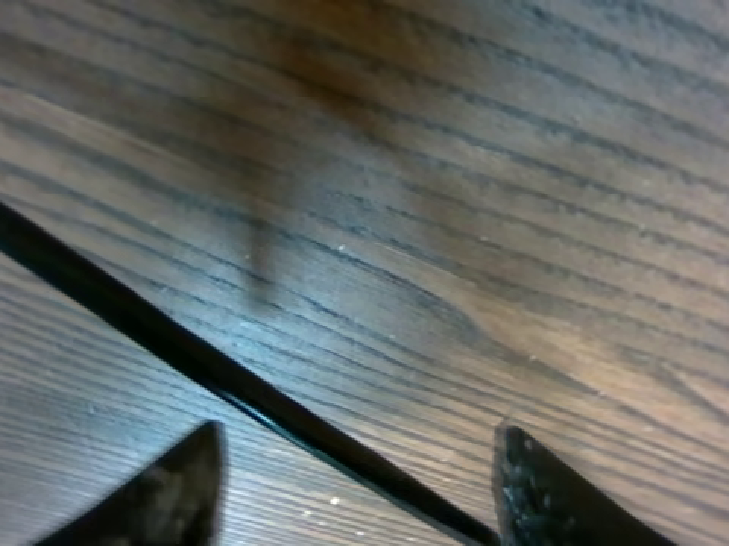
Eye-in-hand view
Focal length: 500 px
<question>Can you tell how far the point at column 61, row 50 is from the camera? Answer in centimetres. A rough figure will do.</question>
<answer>8</answer>
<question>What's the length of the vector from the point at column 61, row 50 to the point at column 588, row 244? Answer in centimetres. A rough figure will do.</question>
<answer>10</answer>
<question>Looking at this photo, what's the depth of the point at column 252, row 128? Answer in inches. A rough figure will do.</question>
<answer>3</answer>
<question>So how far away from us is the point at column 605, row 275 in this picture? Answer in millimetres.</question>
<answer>107</answer>
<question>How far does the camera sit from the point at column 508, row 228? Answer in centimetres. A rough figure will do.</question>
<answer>10</answer>
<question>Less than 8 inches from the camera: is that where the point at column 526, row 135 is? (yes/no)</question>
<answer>yes</answer>
